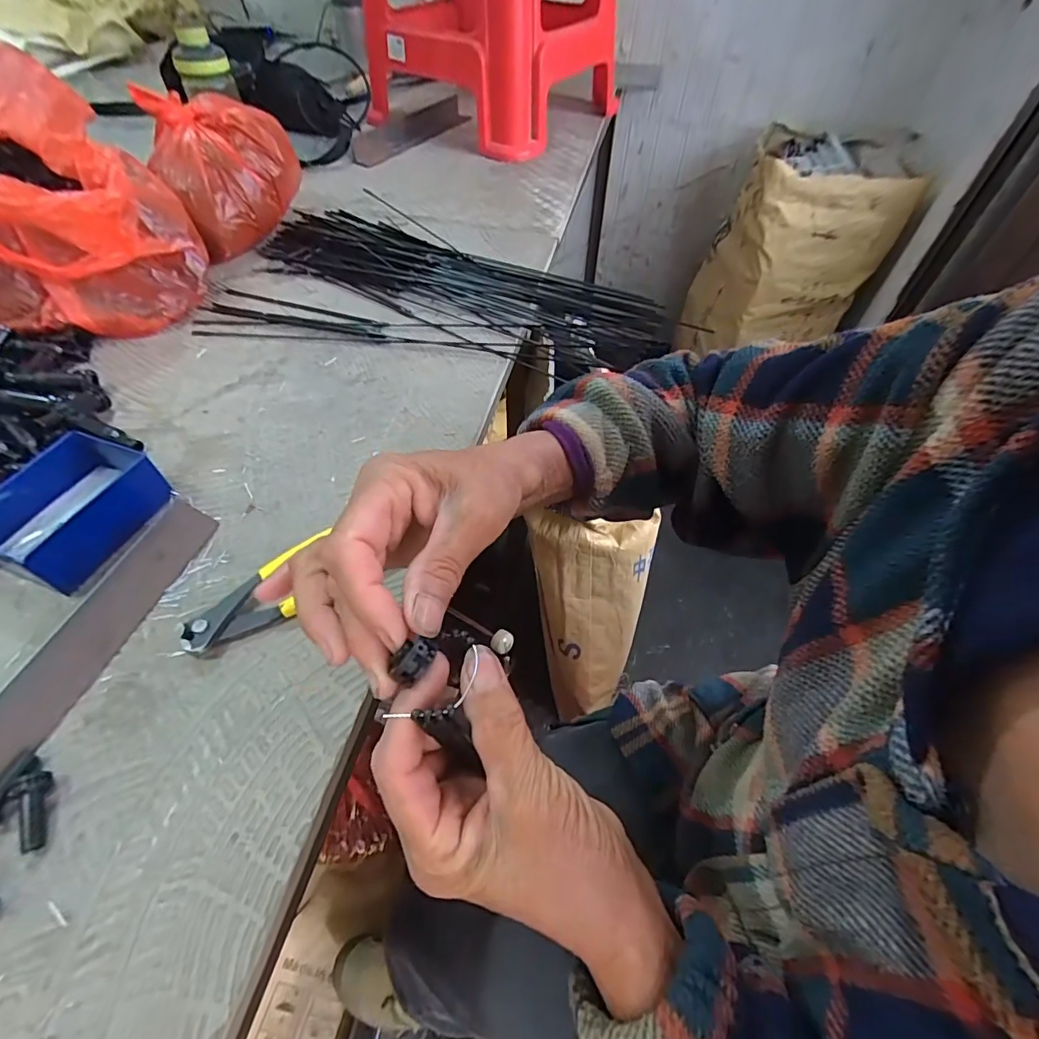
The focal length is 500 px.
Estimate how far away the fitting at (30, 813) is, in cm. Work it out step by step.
Edge pixels: (38, 763), (27, 853)
Actual size ≈ 5.0 cm
Size in the image = √((38 - 27)² + (853 - 763)²) = 91 px
Distance from the camera = focal length × actual size / size in the image = 500 × 5.0 / 91 = 27.5 cm
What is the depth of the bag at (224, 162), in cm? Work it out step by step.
Edge pixels: (128, 82), (243, 254)
Actual size ≈ 27.2 cm
Size in the image = √((243 - 128)² + (254 - 82)²) = 207 px
Distance from the camera = focal length × actual size / size in the image = 500 × 27.2 / 207 = 65.7 cm
